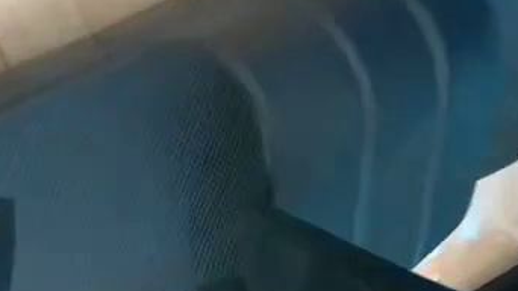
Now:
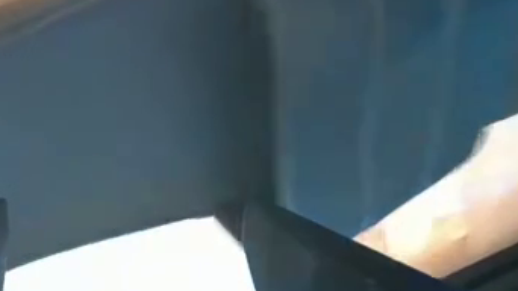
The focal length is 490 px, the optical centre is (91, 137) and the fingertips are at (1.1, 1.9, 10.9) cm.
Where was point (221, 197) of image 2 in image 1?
[204, 279]
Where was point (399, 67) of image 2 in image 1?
[393, 153]
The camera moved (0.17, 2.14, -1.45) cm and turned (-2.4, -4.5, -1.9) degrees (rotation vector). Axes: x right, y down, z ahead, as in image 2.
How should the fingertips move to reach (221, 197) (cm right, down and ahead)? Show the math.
Same point in image 1: (204, 279)
Lens distortion: small
Corrected for the turn = (204, 279) rotated by (2.4, 4.5, 1.9) degrees = (239, 264)
Parallax in y = 264 - 197 = 67 px
Pixels from centre = 264 - 137 = 127 px
Depth = (focal length × move down - pixels from centre × move ahead) / parallax = (490 × 2.14 - 127 × (-1.45)) / 67 = (1048.6 - (-184.15)) / 67 = 1232.75 / 67 = 18.4 cm
Right of the camera = (x - centre x) × depth / focal length = (221 - 91) × 18.4 / 490 = 4.9 cm
Down from the camera = (y - centre y) × depth / focal length = (197 - 137) × 18.4 / 490 = 2.3 cm
Offset = (right, down, depth) - fingertips = (4.9, 2.3, 18.4) - (1.1, 1.9, 10.9) = (3.8, 0.4, 7.5) cm
Would closing now pinch that exact spot? no
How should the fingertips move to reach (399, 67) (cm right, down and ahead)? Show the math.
Same point in image 1: (393, 153)
Lens distortion: small
Corrected for the turn = (393, 153) rotated by (2.4, 4.5, 1.9) degrees = (448, 144)
Parallax in y = 144 - 67 = 77 px
Pixels from centre = 144 - 137 = 7 px
Depth = (focal length × move down - pixels from centre × move ahead) / parallax = (490 × 2.14 - 7 × (-1.45)) / 77 = (1048.6 - (-10.15)) / 77 = 1058.75 / 77 = 13.8 cm
Right of the camera = (x - centre x) × depth / focal length = (399 - 91) × 13.8 / 490 = 8.7 cm
Down from the camera = (y - centre y) × depth / focal length = (67 - 137) × 13.8 / 490 = -2.0 cm
Offset = (right, down, depth) - fingertips = (8.7, -2.0, 13.8) - (1.1, 1.9, 10.9) = (7.6, -3.9, 2.9) cm
Would closing now pinch that exact spot? no
